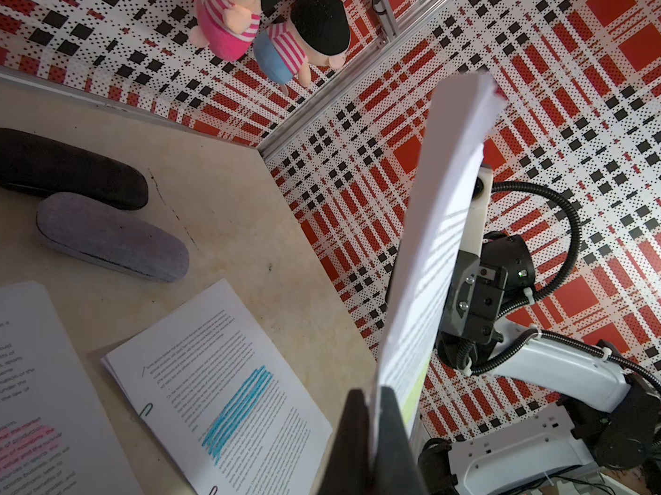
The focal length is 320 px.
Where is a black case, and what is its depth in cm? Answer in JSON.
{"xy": [29, 163], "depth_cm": 32.8}
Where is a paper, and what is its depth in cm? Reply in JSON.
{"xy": [204, 376], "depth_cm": 40.2}
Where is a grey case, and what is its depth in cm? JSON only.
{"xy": [82, 227], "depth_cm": 33.5}
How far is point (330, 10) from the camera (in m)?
0.539
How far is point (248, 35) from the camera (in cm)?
44.3
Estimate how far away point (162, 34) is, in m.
0.510
